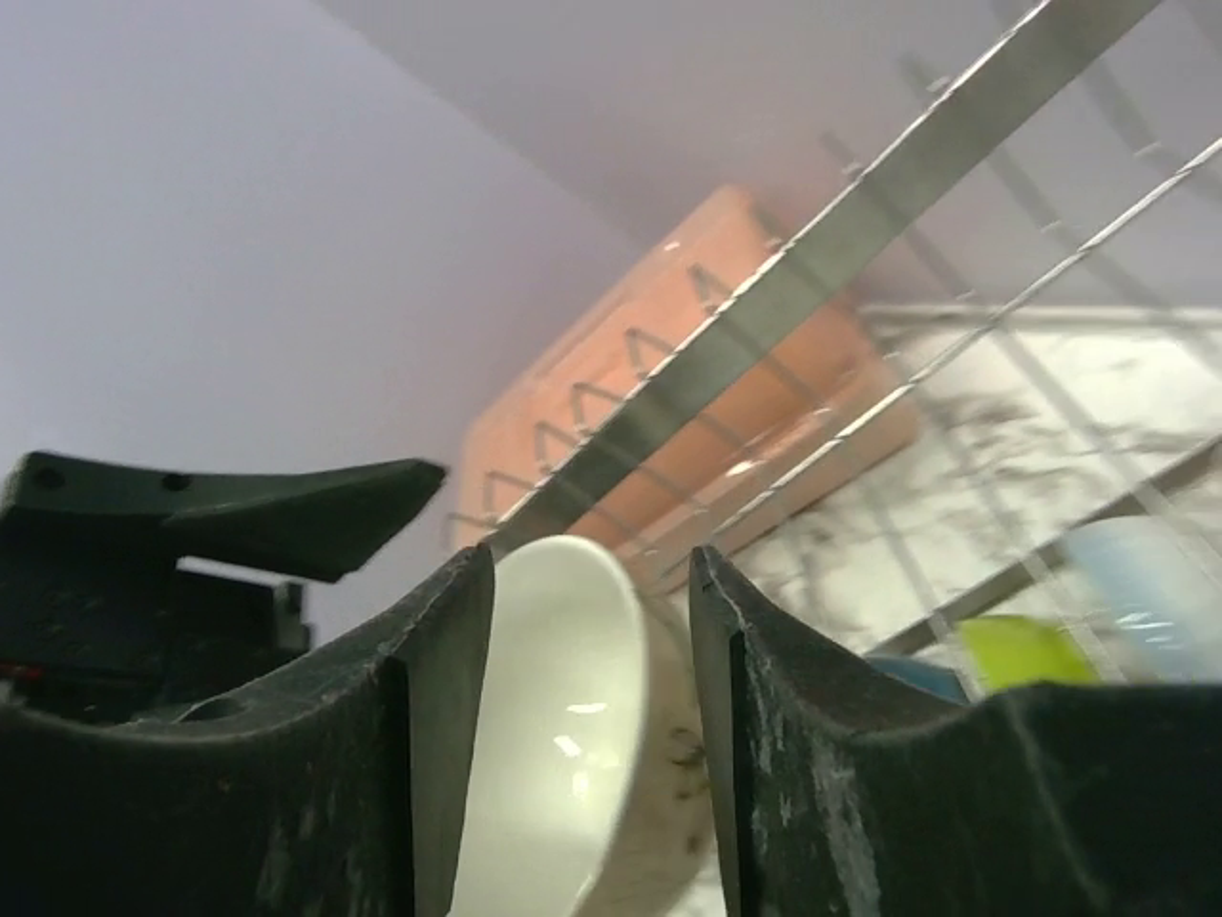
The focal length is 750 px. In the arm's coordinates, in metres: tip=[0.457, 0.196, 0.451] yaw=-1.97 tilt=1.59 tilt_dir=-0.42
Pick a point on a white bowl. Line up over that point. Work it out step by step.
White bowl: at (558, 784)
Going straight down, the gripper lands at: (1207, 904)
Gap right in the image ≈ -0.089 m
Gap up in the image ≈ -0.005 m (measured in the arm's xy plane; from this camera angle, the point appears above the landing spot)
Image right, in the arm's axes = (cos(yaw), sin(yaw)) = (cos(-1.97), sin(-1.97)) = (-0.389, -0.921)
Image up, in the arm's axes = (-sin(yaw), cos(yaw)) = (0.921, -0.389)
Move = gap right × image right + gap up × image up = -0.089 × (-0.389, -0.921) + (-0.005) × (0.921, -0.389) = (0.030, 0.084) m
Goal = tip + move = (0.457, 0.196) + (0.030, 0.084) = (0.487, 0.280) m
Length of the move = √(0.030² + 0.084²) = 0.089 m
Lined up before moving (within 0.02 m)? 0.089 ≥ 0.02, so no
